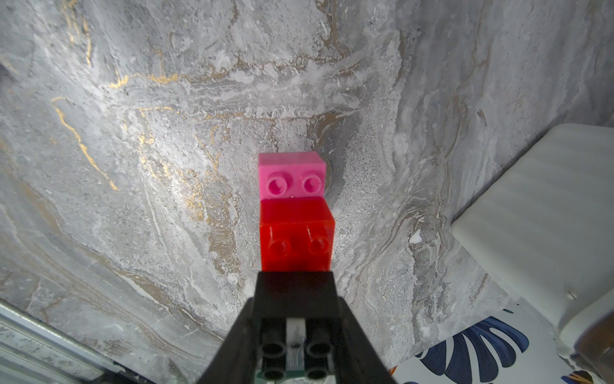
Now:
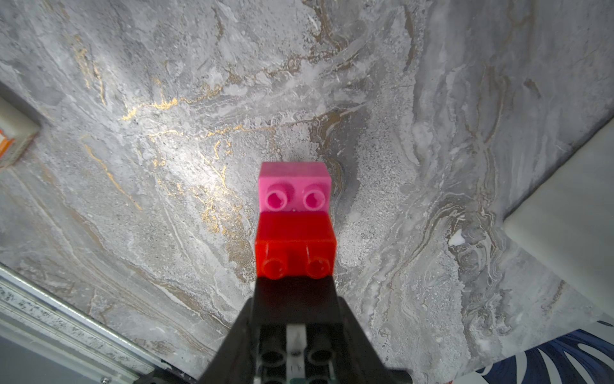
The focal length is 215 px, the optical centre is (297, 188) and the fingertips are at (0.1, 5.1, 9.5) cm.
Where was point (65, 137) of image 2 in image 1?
[29, 96]
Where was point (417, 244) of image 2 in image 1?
[385, 241]
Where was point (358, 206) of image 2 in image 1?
[340, 203]
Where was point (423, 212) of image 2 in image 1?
[393, 212]
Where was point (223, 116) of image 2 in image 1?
[225, 100]
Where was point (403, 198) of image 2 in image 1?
[378, 199]
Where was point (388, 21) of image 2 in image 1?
[386, 41]
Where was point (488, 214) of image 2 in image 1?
[441, 218]
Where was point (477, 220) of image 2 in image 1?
[433, 222]
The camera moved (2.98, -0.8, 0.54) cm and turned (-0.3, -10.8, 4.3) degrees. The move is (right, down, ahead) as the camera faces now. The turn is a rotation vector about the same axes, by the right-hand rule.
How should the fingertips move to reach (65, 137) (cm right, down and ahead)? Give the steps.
In image 1: (29, 96)
Lens distortion: small
Without the rotation = (29, 96) rotated by (0.3, 10.8, -4.3) degrees = (109, 127)
Shift in x = 109 − 65 = 44 px
Pixels from centre = 109 − 297 = -188 px
Depth = (focal length × move right − pixels from centre × move ahead) ÷ shift = (215 × 2.98 − (-188) × 0.54) ÷ 44 = (640.7 − (-101.52)) ÷ 44 = 742.22 ÷ 44 = 16.9 cm
Right of the camera ≈ -18.4 cm
Down from the camera ≈ -3.7 cm
From the fingertips = (right, down, depth) − fingertips = (-18.4, -3.7, 16.9) − (0.1, 5.1, 9.5) = (-18.5, -8.8, 7.4) cm
Between the fingers? no
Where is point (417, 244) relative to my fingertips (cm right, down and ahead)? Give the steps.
In image 1: (385, 241)
Lens distortion: small
Without the rotation = (385, 241) rotated by (0.3, 10.8, -4.3) degrees = (441, 236)
Shift in x = 441 − 417 = 24 px
Pixels from centre = 441 − 297 = 144 px
Depth = (focal length × move right − pixels from centre × move ahead) ÷ shift = (215 × 2.98 − 144 × 0.54) ÷ 24 = (640.7 − 77.76) ÷ 24 = 562.94 ÷ 24 = 23.5 cm
Right of the camera ≈ 13.1 cm
Down from the camera ≈ 5.7 cm
From the fingertips = (right, down, depth) − fingertips = (13.1, 5.7, 23.5) − (0.1, 5.1, 9.5) = (13.0, 0.6, 14.0) cm
Between the fingers? no
